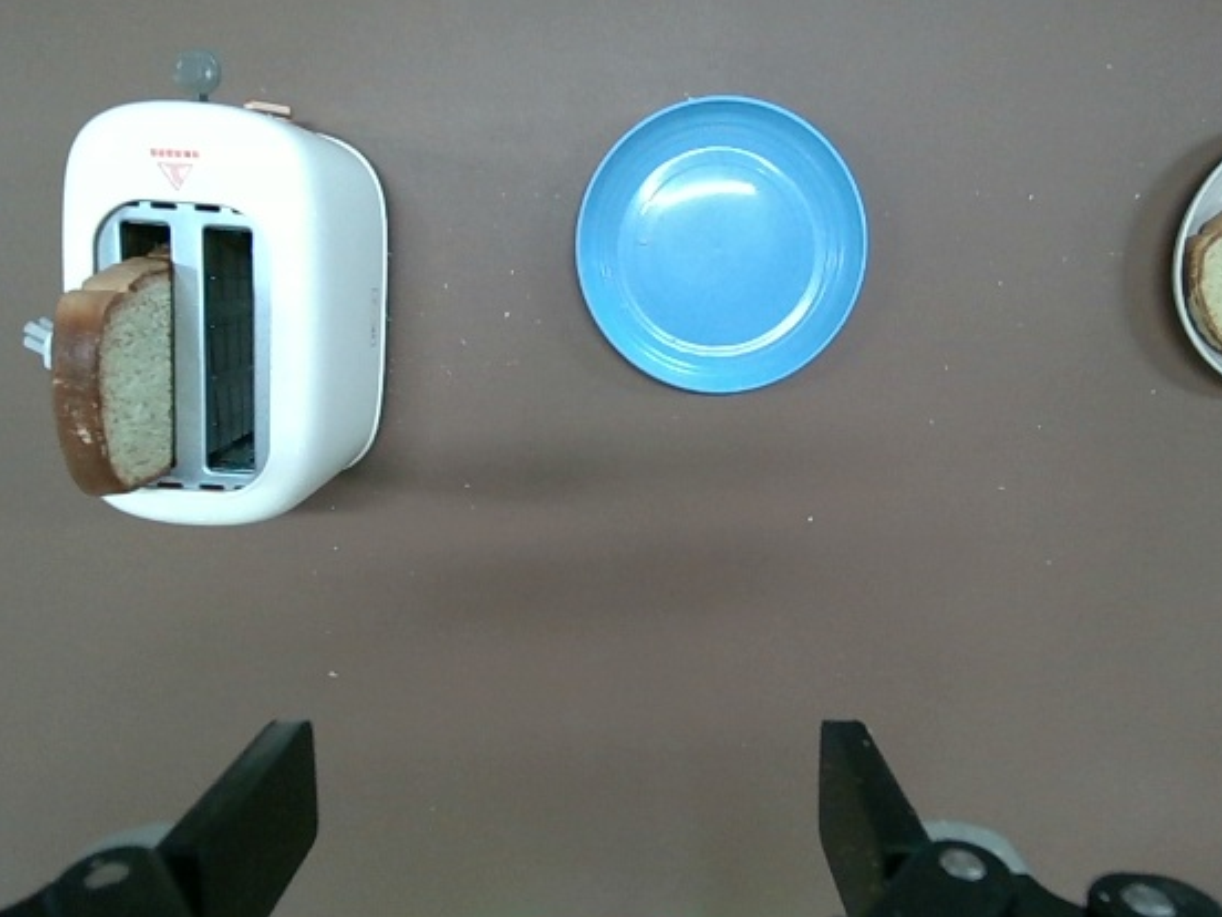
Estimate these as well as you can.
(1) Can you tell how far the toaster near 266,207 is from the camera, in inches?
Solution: 17.1 in
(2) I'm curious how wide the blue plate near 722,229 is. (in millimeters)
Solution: 198 mm
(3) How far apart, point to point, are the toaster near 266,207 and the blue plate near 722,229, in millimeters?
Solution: 300 mm
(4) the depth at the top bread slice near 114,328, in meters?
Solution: 0.382 m
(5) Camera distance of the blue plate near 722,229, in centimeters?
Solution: 59.8 cm
